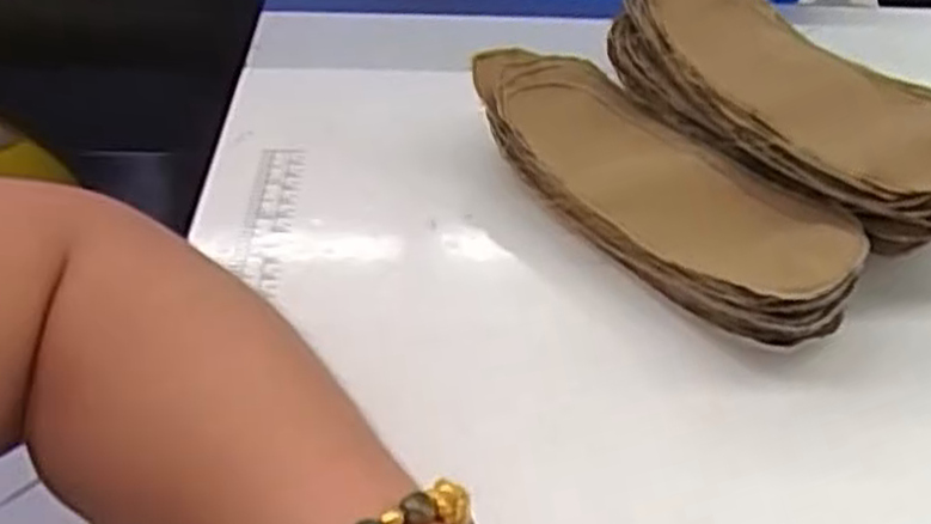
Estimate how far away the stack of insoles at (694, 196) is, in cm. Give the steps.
Opposite edges: (470, 64), (852, 291)
True size ≈ 21.3 cm
Size in pixels = √((852 − 470)² + (291 − 64)²) = 444 px
Focal length ≈ 930 px
Depth = focal length × true size ÷ size in pixels = 930 × 21.3 ÷ 444 = 44.6 cm
